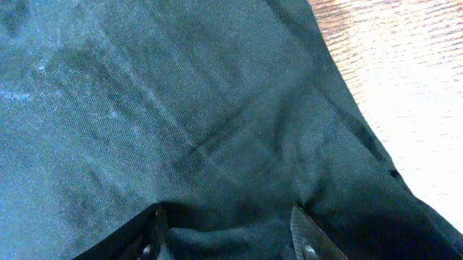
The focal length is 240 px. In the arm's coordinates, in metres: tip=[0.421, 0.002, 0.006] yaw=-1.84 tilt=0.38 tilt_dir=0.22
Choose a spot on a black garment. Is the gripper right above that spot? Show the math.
Black garment: pixel (177, 104)
Going straight down, the gripper lands at: (229, 212)
Error right in the picture ~ -0.020 m
Error up in the picture ~ 0.044 m
Picture right, in the arm's axes = (cos(yaw), sin(yaw)) = (cos(-1.84), sin(-1.84)) = (-0.266, -0.964)
Picture up, in the arm's axes = (-sin(yaw), cos(yaw)) = (0.964, -0.266)
Move = error right * picture right + error up * picture up = -0.020 * (-0.266, -0.964) + 0.044 * (0.964, -0.266) = (0.048, 0.008) m
Target = tip + move = (0.421, 0.002) + (0.048, 0.008) = (0.469, 0.010) m
Length of the move = sqrt(0.048**2 + 0.008**2) = 0.049 m
Lined up (within 0.02 m)? 0.049 >= 0.02, so no
